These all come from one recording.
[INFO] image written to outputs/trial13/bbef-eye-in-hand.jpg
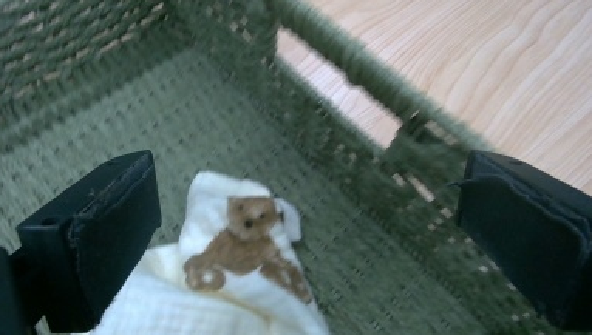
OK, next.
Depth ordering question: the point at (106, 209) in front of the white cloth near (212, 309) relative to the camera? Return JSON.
{"result": true}

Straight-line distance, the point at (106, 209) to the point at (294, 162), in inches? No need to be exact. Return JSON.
{"result_in": 7}

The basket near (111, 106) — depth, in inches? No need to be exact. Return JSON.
{"result_in": 10}

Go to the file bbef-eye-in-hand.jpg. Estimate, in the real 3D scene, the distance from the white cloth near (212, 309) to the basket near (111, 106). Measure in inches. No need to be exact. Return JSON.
{"result_in": 7}

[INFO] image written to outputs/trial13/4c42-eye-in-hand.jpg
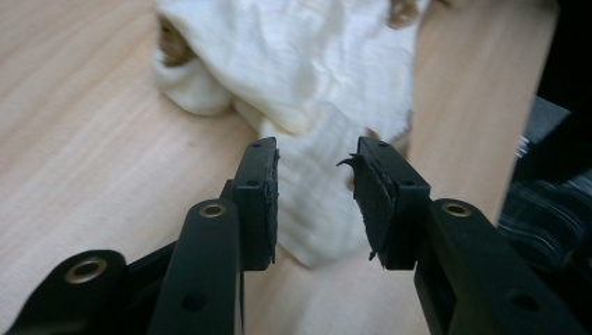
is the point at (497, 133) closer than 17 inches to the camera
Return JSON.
{"result": true}

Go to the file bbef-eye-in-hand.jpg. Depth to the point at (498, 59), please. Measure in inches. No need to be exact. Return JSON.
{"result_in": 12}

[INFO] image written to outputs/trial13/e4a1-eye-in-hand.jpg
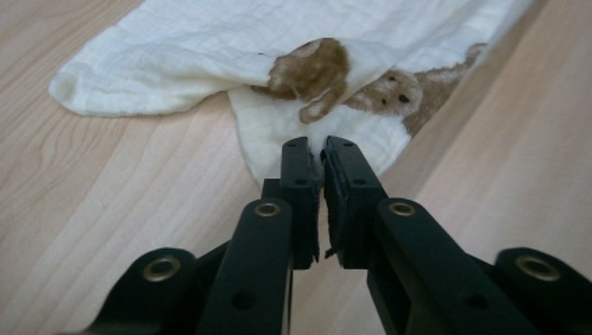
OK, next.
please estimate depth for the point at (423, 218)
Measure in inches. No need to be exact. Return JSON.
{"result_in": 3}

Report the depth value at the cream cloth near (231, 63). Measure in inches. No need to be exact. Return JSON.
{"result_in": 6}

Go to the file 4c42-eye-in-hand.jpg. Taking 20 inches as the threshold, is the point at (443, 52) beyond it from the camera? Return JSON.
{"result": false}

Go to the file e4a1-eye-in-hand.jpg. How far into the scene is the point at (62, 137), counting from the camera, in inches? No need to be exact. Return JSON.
{"result_in": 7}

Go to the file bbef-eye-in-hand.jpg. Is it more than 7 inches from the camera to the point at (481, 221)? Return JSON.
{"result": false}

